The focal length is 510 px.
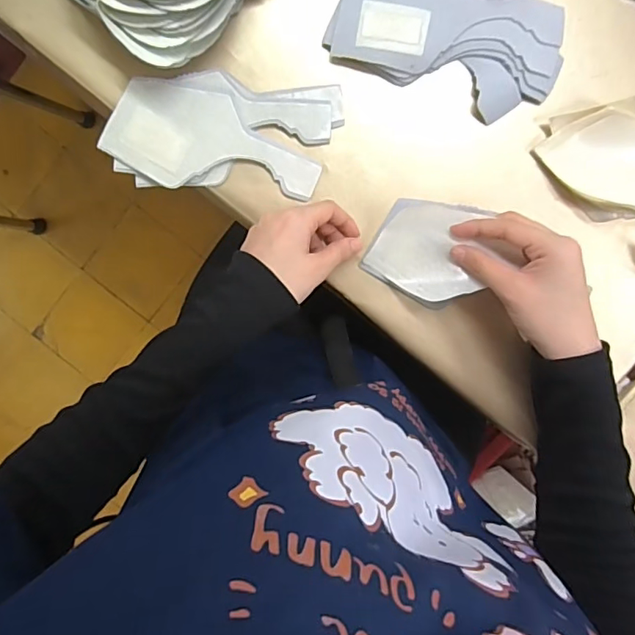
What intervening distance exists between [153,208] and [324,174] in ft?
2.621

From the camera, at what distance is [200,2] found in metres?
0.360

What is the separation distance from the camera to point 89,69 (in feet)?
1.316

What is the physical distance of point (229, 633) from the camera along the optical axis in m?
0.191

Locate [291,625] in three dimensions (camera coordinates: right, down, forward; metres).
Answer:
(-0.011, 0.112, 0.201)

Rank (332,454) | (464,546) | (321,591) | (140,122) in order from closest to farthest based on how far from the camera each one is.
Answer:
(321,591) < (332,454) < (464,546) < (140,122)

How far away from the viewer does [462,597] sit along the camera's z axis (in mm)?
254

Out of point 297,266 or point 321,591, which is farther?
point 297,266

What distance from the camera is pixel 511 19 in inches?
15.48

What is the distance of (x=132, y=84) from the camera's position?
1.317 feet

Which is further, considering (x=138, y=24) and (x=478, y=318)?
(x=478, y=318)

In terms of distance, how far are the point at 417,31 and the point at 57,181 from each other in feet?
3.124

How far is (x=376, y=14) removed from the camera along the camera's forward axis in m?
0.389

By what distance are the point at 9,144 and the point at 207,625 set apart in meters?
1.169

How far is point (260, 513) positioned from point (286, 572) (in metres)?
0.027

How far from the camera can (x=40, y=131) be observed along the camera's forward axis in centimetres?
103.6

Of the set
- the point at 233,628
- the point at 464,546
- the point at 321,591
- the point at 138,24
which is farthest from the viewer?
the point at 138,24

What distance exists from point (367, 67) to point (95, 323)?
3.115 ft

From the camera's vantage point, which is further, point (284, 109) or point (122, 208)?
point (122, 208)

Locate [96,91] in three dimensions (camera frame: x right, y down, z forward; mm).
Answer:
(-189, -194, 404)

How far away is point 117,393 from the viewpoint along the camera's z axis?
13.84 inches

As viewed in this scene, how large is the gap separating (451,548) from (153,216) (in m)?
0.999

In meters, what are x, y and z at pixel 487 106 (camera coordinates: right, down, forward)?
(0.138, -0.175, 0.410)
